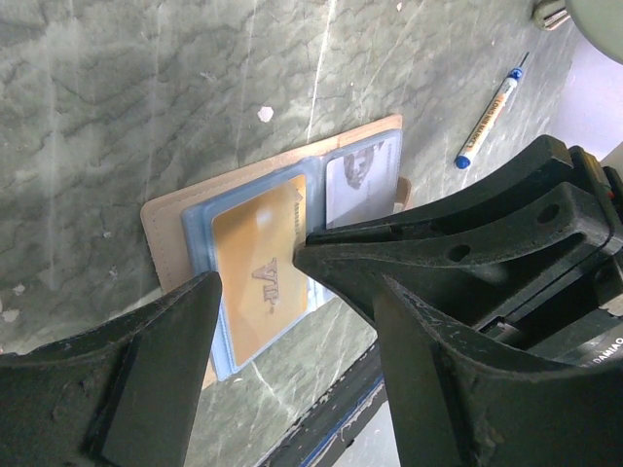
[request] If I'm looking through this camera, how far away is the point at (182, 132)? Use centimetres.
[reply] 13.3 centimetres
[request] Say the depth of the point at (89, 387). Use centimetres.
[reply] 6.5 centimetres
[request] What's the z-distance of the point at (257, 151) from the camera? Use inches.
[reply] 6.3 inches
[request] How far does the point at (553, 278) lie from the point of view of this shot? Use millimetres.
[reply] 126 millimetres
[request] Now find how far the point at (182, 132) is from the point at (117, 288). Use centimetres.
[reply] 6.0 centimetres
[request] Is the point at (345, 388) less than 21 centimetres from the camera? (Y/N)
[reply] N
